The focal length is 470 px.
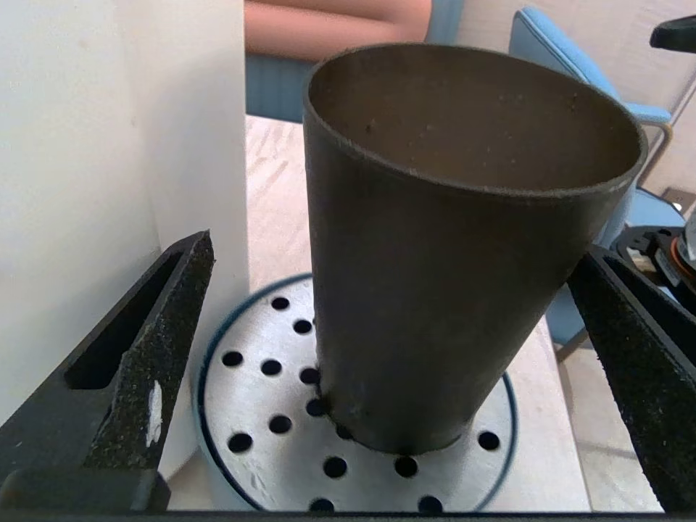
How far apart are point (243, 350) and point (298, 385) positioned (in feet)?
0.088

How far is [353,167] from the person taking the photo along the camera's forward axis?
0.289 feet

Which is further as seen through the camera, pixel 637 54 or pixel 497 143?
pixel 637 54

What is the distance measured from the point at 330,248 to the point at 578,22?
1.211 meters

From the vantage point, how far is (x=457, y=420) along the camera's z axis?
147mm

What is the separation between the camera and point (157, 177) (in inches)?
4.60

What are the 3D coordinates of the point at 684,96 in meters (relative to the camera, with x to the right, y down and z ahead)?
(0.817, -0.401, 1.149)

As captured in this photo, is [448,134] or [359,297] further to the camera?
[448,134]

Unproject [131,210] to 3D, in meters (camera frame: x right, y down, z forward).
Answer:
(-0.051, -0.012, 0.111)

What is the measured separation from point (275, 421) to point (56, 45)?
0.434ft

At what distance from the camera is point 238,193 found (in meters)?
0.186

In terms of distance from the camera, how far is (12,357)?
10.5 cm

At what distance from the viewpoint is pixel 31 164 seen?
87mm

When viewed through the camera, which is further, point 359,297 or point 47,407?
point 359,297

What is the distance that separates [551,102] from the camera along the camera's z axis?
123 millimetres

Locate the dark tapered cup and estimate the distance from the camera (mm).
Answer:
(447, 275), 93 mm

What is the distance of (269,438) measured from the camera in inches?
6.38

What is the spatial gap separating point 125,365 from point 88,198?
0.042 metres

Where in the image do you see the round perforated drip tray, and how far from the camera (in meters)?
[260,391], 0.176 meters
